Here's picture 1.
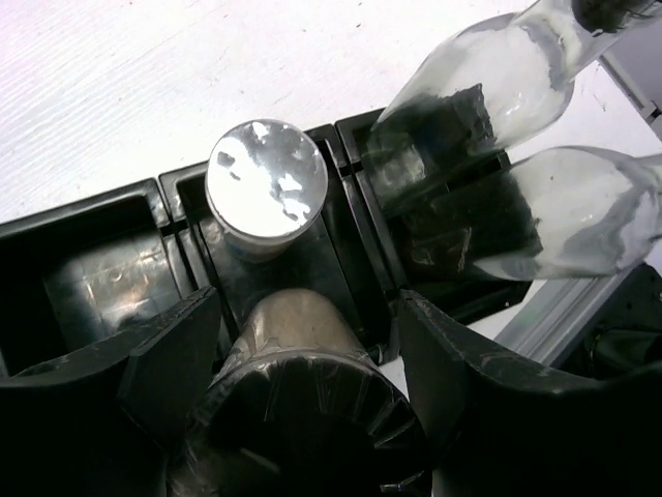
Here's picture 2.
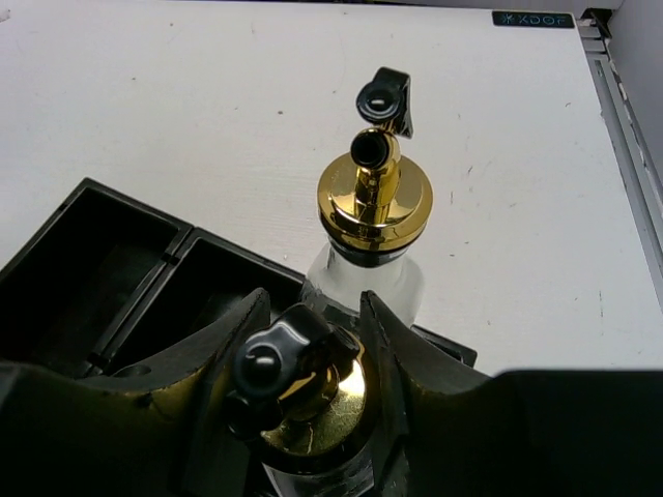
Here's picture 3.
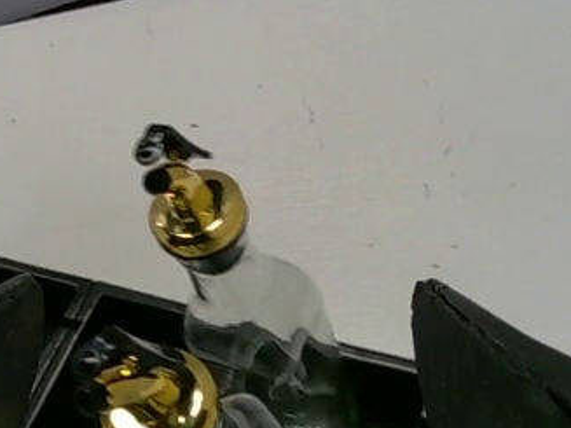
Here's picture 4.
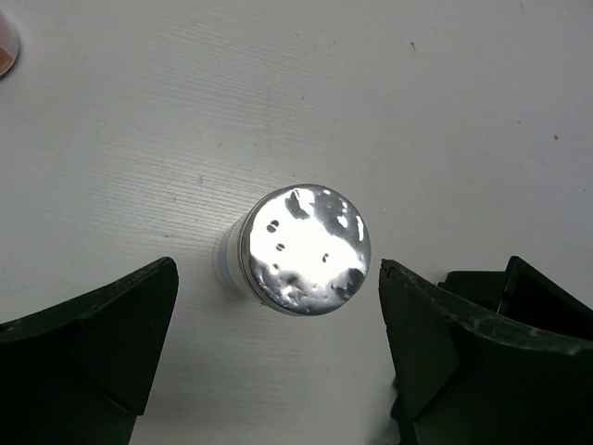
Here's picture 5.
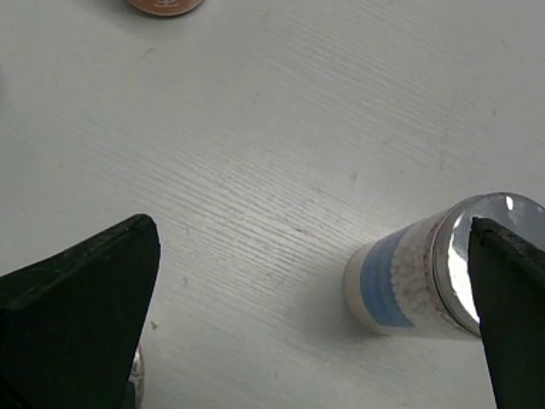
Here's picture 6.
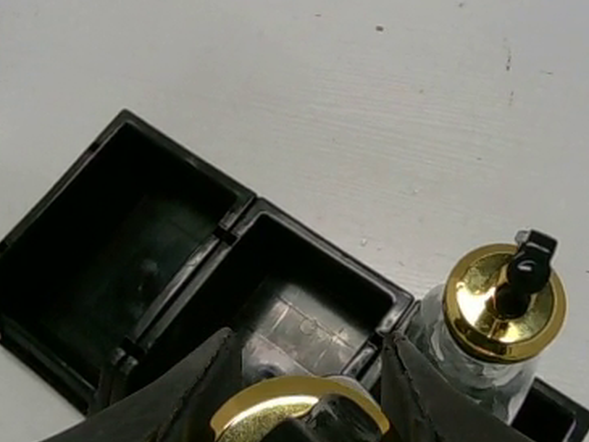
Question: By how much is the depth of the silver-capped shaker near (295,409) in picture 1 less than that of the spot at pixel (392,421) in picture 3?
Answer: 346 mm.

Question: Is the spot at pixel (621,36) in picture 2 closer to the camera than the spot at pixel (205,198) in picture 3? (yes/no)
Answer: No.

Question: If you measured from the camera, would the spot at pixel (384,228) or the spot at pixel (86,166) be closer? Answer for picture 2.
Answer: The spot at pixel (384,228).

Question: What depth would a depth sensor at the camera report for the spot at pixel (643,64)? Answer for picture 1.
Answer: 448 mm.

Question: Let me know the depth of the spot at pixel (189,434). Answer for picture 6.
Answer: 97 mm.

